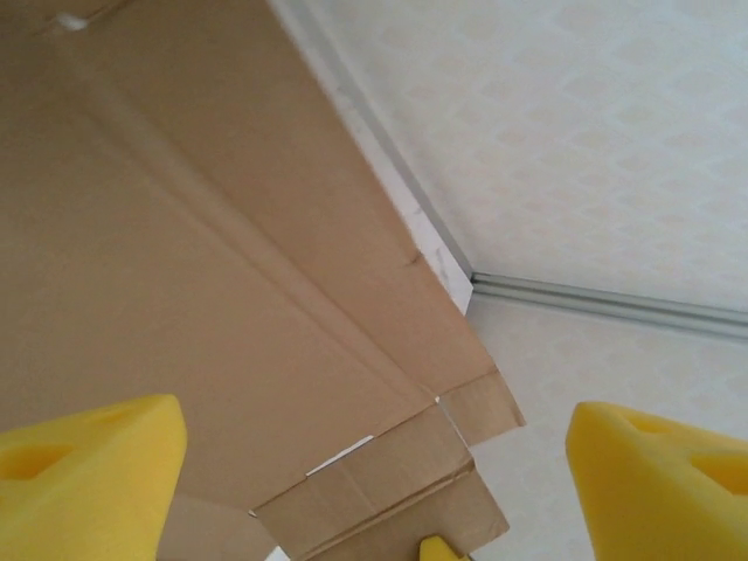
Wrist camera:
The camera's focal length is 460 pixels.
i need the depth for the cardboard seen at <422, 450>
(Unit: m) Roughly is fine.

0.31 m.

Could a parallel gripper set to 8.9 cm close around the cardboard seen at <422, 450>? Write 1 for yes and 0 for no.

1

